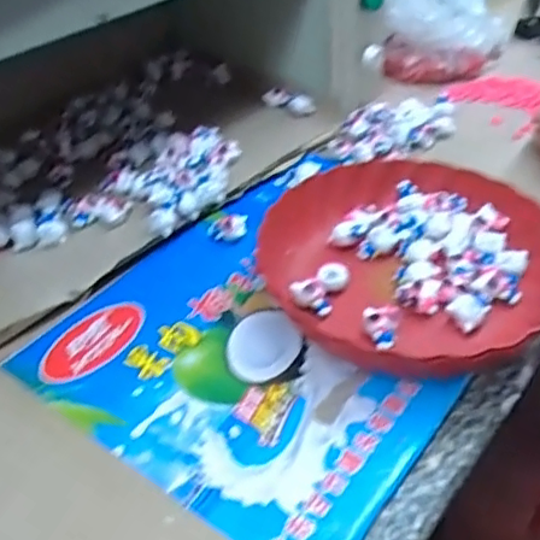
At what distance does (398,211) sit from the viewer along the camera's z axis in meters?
0.625

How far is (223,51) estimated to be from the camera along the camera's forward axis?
2.989 ft

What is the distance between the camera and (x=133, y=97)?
808 mm

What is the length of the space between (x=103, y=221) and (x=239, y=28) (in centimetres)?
40.8

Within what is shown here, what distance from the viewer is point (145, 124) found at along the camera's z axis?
735 millimetres

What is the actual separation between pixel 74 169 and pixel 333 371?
1.165ft

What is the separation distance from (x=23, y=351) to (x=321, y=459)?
0.253m

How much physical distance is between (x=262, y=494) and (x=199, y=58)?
588mm

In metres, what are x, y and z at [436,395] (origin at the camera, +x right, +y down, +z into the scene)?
(0.121, 0.091, 0.501)

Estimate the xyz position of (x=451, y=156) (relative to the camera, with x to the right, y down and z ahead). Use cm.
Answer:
(20.3, -12.7, 75.4)

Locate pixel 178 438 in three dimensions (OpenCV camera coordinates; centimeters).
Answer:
(-6.3, 11.6, 47.5)

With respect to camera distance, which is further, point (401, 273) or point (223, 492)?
point (401, 273)

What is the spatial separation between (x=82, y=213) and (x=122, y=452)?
25.3 cm

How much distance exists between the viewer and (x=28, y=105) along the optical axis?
75.5cm

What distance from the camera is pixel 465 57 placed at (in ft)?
2.825

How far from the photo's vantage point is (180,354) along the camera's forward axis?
1.759ft

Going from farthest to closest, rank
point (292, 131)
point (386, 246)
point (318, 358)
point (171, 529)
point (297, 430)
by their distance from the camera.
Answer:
point (292, 131) > point (386, 246) > point (318, 358) > point (297, 430) > point (171, 529)

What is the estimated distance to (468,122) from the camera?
789mm

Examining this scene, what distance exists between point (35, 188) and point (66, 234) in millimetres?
81

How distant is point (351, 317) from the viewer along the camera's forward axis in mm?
558

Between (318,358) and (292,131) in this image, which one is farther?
(292,131)

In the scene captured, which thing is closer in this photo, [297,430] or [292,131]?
[297,430]

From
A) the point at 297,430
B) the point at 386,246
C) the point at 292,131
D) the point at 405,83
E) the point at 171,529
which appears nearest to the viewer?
the point at 171,529
